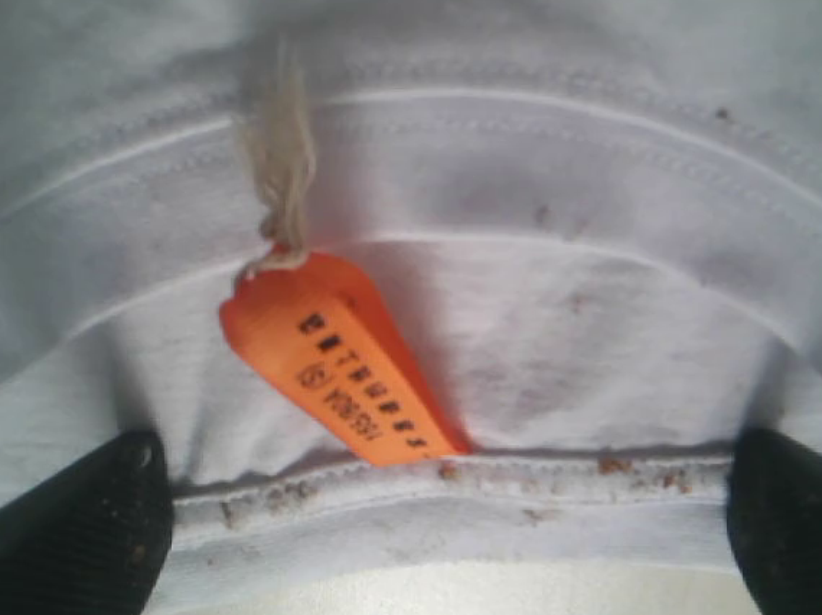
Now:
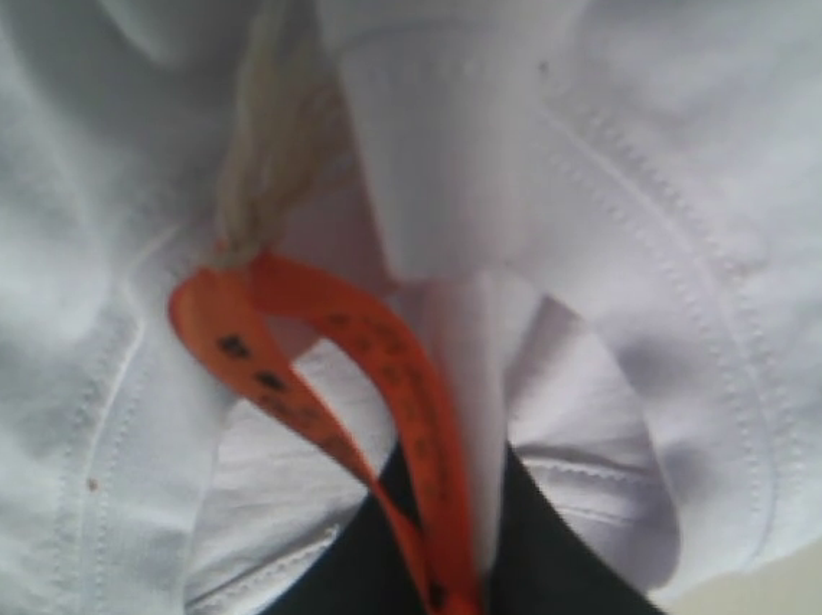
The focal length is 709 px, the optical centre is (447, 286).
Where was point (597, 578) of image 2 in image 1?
on the gripper
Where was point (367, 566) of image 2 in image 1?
on the gripper
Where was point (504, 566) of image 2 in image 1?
on the gripper
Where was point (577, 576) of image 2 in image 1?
on the gripper
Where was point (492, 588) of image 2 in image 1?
on the gripper
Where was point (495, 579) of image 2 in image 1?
on the gripper
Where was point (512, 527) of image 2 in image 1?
on the gripper
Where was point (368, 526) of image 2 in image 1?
on the gripper
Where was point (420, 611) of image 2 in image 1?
on the gripper
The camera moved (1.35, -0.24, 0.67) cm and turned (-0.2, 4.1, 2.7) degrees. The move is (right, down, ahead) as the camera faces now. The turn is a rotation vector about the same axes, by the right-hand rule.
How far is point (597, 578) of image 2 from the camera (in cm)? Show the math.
In image 1: it moves with the camera, so can't triangulate
Depth ≈ 7.5 cm
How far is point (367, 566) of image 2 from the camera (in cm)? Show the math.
In image 1: it moves with the camera, so can't triangulate
Depth ≈ 7.7 cm
